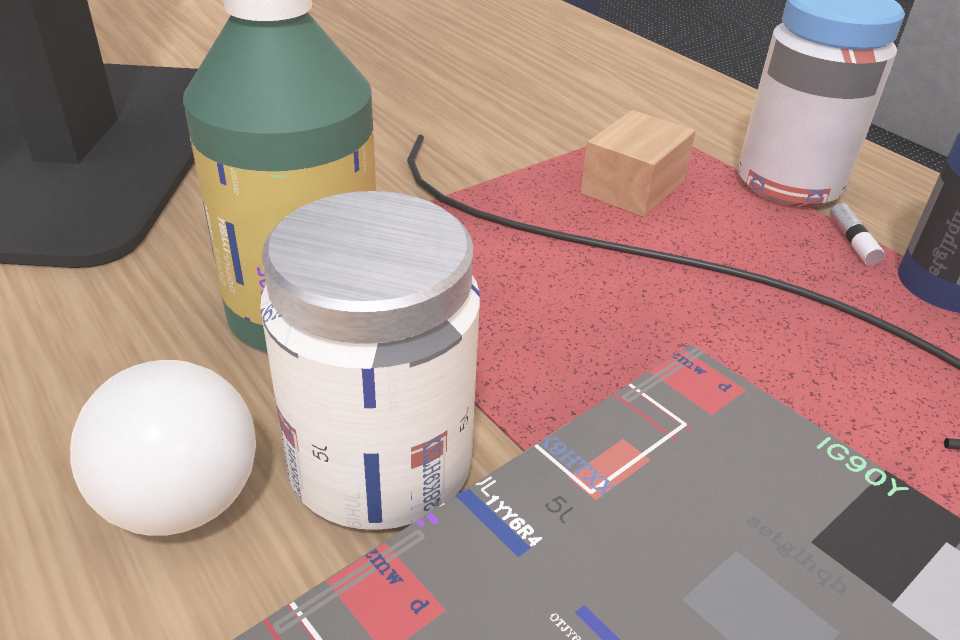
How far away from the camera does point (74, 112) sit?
0.441 m

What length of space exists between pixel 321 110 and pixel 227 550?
0.504ft

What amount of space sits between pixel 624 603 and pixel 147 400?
0.506ft

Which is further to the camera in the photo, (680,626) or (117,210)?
(117,210)

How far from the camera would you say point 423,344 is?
0.235m

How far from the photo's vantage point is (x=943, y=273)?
384 millimetres

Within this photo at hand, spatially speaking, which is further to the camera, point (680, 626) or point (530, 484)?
point (530, 484)

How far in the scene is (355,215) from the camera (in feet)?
0.833

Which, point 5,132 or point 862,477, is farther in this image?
point 5,132

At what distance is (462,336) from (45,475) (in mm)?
167

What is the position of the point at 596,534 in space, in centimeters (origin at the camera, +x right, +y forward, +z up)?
(3.7, 25.9, -6.7)

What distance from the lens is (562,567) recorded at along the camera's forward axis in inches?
9.82

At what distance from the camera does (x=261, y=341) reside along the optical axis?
0.346 meters

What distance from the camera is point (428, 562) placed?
0.249 m

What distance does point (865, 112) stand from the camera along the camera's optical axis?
42.3cm

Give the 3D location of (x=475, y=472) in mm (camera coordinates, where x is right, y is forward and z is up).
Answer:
(-2, 305, -56)

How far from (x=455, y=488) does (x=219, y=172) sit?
0.464 feet
